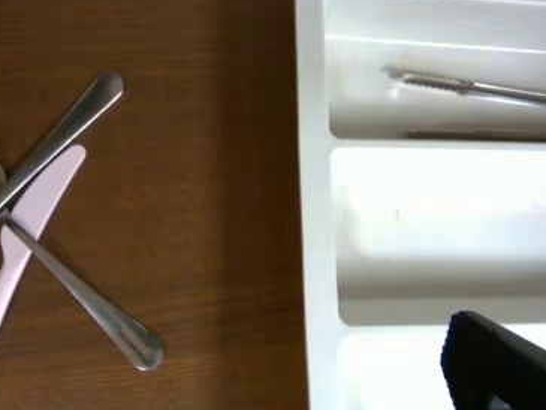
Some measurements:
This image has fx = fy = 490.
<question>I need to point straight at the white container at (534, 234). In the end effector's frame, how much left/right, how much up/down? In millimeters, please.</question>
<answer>You'd move 214 mm right and 111 mm down.</answer>
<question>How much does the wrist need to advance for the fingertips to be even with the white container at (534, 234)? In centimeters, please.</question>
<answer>20.3 cm along the approach axis.</answer>
